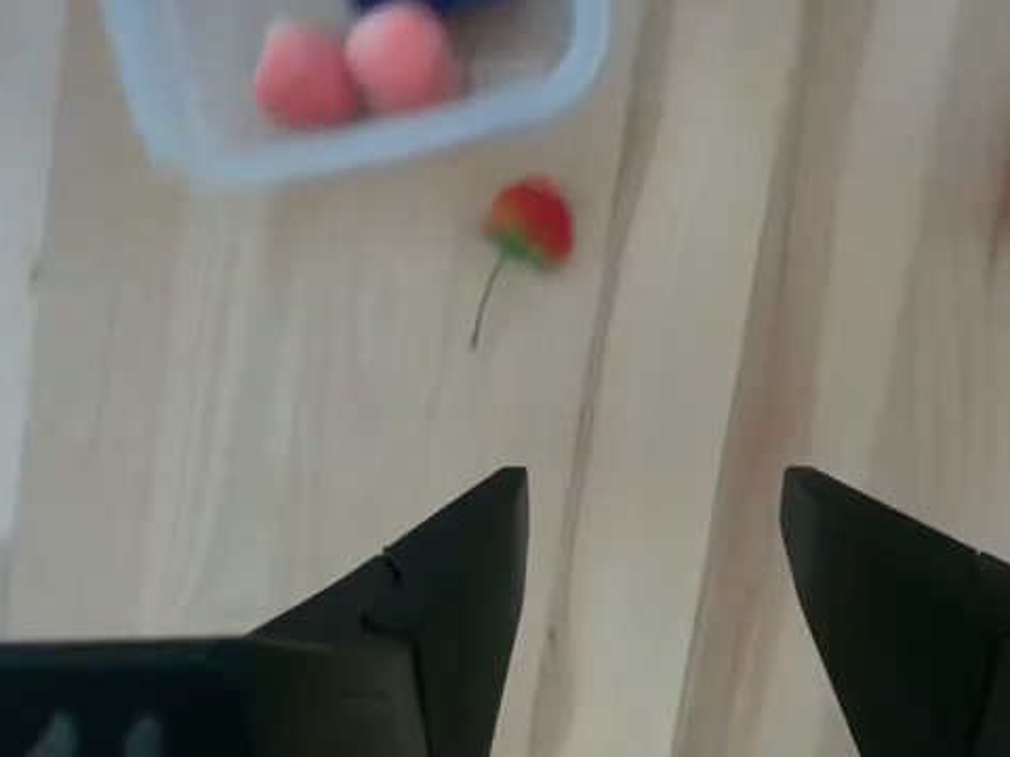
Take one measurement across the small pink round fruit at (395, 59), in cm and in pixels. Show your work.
Real span ~ 2.8 cm
Endpoints: (354, 74), (449, 40)
Span in pixels = sqrt((449 - 354)**2 + (74 - 40)**2) = 101 px
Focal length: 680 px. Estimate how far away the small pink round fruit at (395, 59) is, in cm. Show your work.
Distance = focal length * real span / span in pixels = 680 * 2.8 / 101 = 18.9 cm
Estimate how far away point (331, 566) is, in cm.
22.6
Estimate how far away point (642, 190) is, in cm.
21.3
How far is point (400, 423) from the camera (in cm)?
22.2
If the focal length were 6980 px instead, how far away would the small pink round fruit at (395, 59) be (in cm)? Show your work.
Distance = focal length * real span / span in pixels = 6980 * 2.8 / 101 = 193.5 cm
